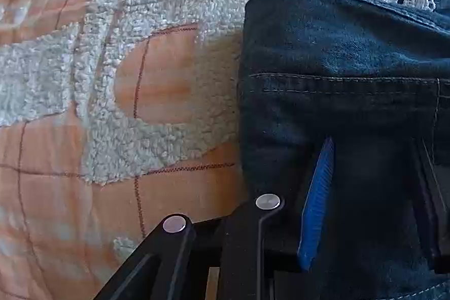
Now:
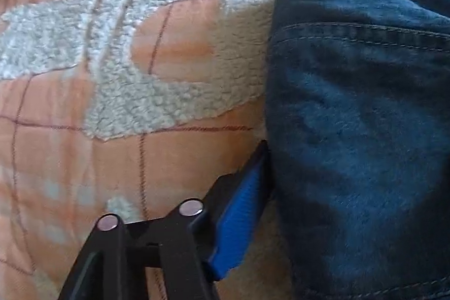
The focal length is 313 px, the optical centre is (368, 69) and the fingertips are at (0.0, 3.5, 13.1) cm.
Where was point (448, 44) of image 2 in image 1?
[406, 87]
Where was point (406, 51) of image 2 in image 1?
[364, 98]
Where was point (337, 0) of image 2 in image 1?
[298, 47]
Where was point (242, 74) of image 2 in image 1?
[220, 112]
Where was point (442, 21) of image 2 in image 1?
[400, 63]
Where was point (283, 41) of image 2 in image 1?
[249, 91]
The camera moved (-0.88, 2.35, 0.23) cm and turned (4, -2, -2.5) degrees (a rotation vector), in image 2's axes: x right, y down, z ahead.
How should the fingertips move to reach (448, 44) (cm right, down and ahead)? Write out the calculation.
Same point in image 1: (406, 87)
Lens distortion: small
With the camera's turn undone = (406, 87) rotated by (-4, 2, 2.5) degrees = (416, 111)
Parallax in y = 111 − 44 = 67 px
Pixels from centre = 111 − 69 = 42 px
Depth = (focal length × move down − pixels from centre × move ahead) / parallax = (313 × 2.35 − 42 × 0.23) / 67 = (735.55 − 9.66) / 67 = 725.89 / 67 = 10.8 cm
Right of the camera = (x − centre x) × depth / focal length = (448 − 368) × 10.8 / 313 = 2.8 cm
Down from the camera = (y − centre y) × depth / focal length = (44 − 69) × 10.8 / 313 = -0.9 cm
Offset = (right, down, depth) − fingertips = (2.8, -0.9, 10.8) − (0.0, 3.5, 13.1) = (2.8, -4.4, -2.3) cm
Between the fingers? no
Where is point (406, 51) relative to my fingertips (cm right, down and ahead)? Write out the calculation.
Same point in image 1: (364, 98)
Lens distortion: small
With the camera's turn undone = (364, 98) rotated by (-4, 2, 2.5) degrees = (373, 120)
Parallax in y = 120 − 51 = 69 px
Pixels from centre = 120 − 69 = 51 px
Depth = (focal length × move down − pixels from centre × move ahead) / parallax = (313 × 2.35 − 51 × 0.23) / 69 = (735.55 − 11.73) / 69 = 723.82 / 69 = 10.5 cm
Right of the camera = (x − centre x) × depth / focal length = (406 − 368) × 10.5 / 313 = 1.3 cm
Down from the camera = (y − centre y) × depth / focal length = (51 − 69) × 10.5 / 313 = -0.6 cm
Offset = (right, down, depth) − fingertips = (1.3, -0.6, 10.5) − (0.0, 3.5, 13.1) = (1.3, -4.1, -2.6) cm
Between the fingers? no
